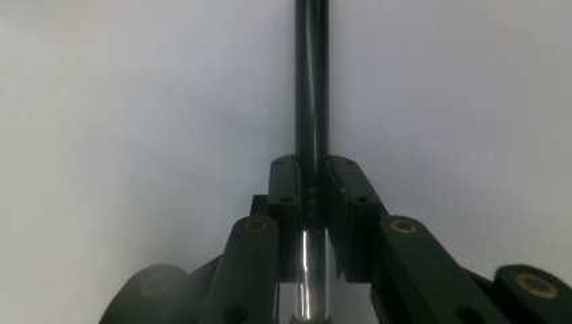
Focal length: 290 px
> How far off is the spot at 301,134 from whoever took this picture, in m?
Somewhere near 0.089 meters.
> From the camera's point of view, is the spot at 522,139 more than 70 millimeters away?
Yes
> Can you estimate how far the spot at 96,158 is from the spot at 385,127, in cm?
Close to 11.4 centimeters.
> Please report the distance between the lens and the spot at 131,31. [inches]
Close to 4.4 inches.
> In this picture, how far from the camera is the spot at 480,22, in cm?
10.5 centimeters from the camera.
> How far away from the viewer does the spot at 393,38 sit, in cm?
10.7 centimeters.
